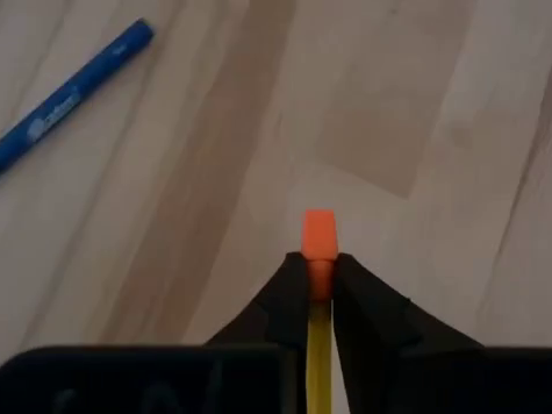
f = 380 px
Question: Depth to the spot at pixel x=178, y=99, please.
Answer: Roughly 14.6 centimetres from the viewpoint.

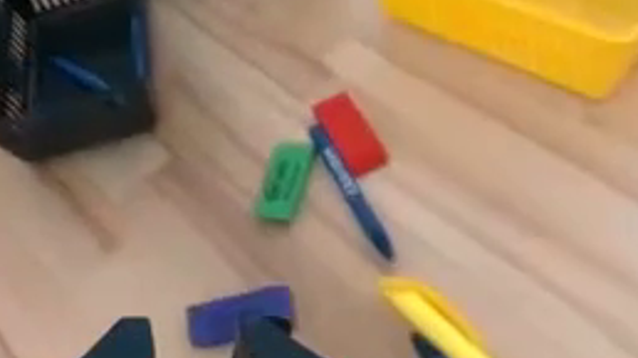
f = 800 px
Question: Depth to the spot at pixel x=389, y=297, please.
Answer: Roughly 37.2 centimetres from the viewpoint.

